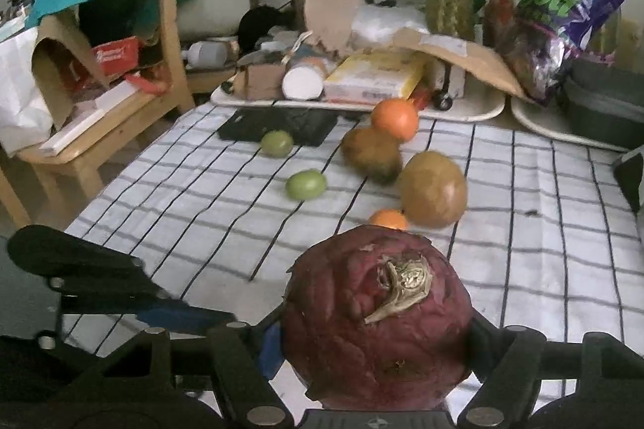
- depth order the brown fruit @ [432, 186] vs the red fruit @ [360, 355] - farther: the brown fruit
